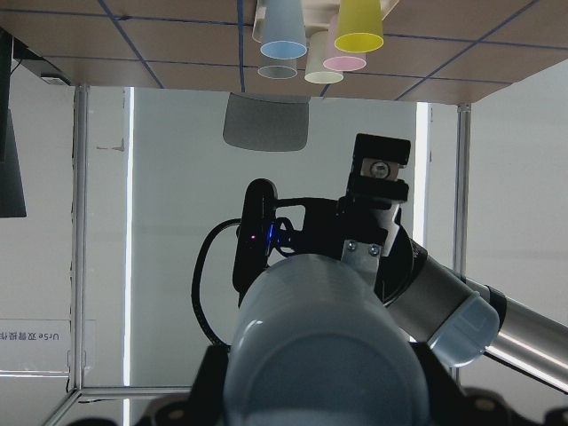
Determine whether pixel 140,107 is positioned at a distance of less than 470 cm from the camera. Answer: yes
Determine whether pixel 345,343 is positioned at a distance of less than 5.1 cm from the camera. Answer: no
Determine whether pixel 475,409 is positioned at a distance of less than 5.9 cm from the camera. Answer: no
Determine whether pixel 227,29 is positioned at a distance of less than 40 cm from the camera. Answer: no
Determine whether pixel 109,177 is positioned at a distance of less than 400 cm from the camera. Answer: yes
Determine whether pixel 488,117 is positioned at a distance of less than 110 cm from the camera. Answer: no
